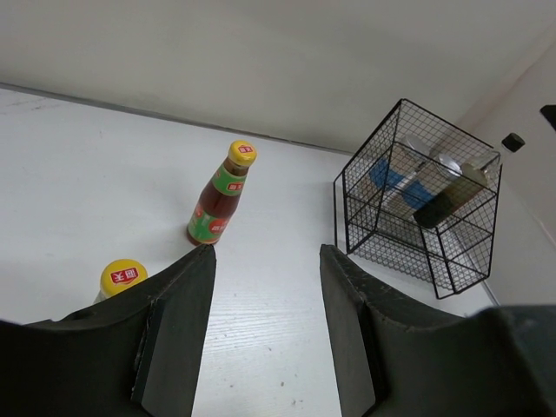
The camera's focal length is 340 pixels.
The along-axis distance from the fingertips to the red bottle at (x=219, y=199) works out to 208 millimetres.
The left/right gap between the gripper fingers and the red bottle at (x=219, y=199) measures 72 millimetres to the left.
